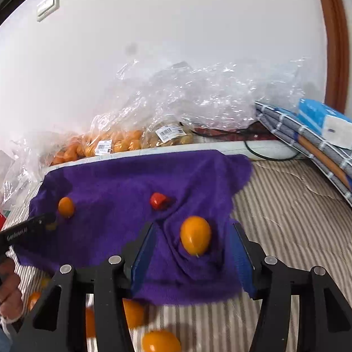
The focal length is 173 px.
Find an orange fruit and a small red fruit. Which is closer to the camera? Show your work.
Orange fruit: pixel (195, 235), depth ~ 16.5 cm
Small red fruit: pixel (158, 201), depth ~ 21.7 cm
Comparison: 16.5 < 21.7
Closer to the camera: orange fruit
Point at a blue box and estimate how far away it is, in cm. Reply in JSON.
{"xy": [327, 123], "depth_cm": 22.8}
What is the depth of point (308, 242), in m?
0.167
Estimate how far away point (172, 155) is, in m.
0.271
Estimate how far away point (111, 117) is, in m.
0.373
